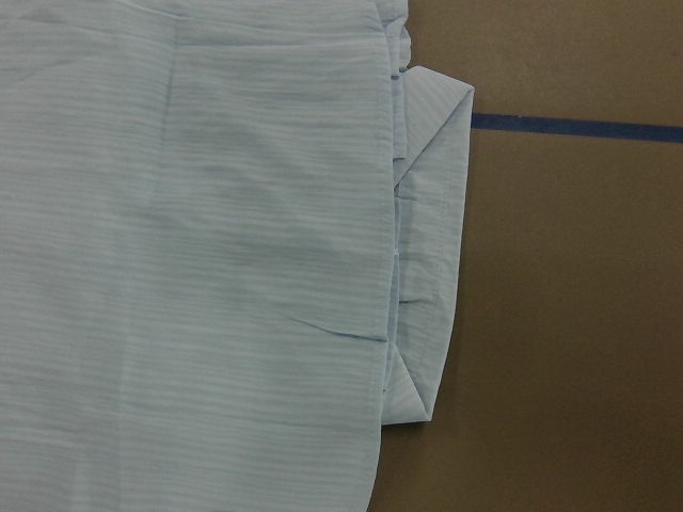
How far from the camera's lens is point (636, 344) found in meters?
0.280

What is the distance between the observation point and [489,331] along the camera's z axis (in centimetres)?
28.7

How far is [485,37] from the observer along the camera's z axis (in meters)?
0.309

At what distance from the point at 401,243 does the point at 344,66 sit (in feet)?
0.389

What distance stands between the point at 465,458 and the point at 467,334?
0.069m

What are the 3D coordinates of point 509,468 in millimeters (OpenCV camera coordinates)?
(93, 120, 276)

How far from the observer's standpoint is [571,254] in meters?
0.289

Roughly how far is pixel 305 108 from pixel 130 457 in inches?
9.30

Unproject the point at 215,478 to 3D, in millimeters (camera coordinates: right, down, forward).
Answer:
(-74, 130, 287)

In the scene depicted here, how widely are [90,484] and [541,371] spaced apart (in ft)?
0.890

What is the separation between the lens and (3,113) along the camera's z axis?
32.2cm

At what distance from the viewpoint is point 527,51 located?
0.307 m

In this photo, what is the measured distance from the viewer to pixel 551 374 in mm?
281

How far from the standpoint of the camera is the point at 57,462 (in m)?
0.291

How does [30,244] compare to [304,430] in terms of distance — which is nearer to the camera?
[304,430]

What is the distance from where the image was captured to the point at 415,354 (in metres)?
0.287

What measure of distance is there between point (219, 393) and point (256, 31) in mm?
229

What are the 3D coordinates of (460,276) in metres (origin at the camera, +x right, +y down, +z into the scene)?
(0.070, 0.013, 0.292)

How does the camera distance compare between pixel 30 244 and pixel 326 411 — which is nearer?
pixel 326 411

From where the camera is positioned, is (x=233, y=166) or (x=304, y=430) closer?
(x=304, y=430)

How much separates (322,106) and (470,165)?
0.099 m
